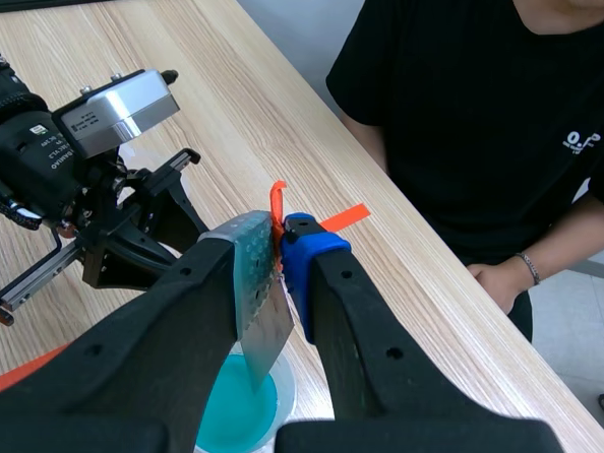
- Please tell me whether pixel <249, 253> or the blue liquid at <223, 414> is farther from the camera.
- the blue liquid at <223, 414>
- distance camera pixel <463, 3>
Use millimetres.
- about 423 mm
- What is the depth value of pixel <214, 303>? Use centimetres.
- about 9.1 cm
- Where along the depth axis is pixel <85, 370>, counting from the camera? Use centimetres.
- about 6.1 cm
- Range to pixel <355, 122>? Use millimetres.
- about 627 mm
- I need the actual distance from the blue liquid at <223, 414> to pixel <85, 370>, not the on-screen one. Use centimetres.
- about 32.7 cm
